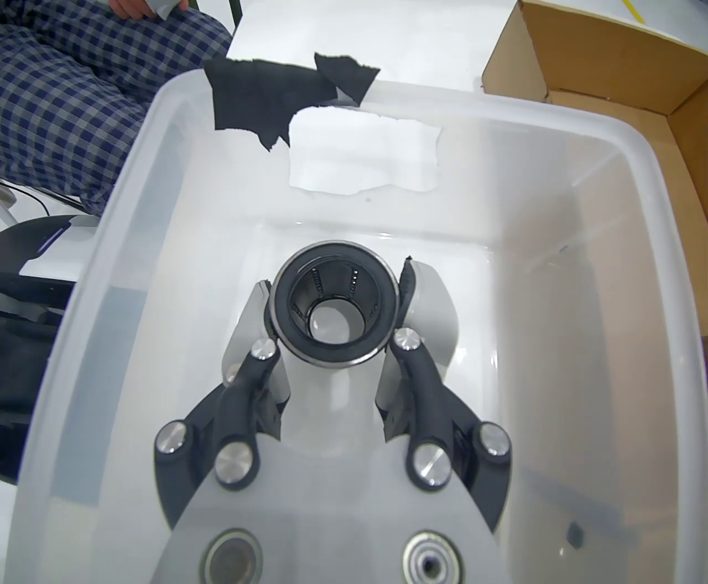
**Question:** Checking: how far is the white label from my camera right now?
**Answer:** approximately 12.8 centimeters

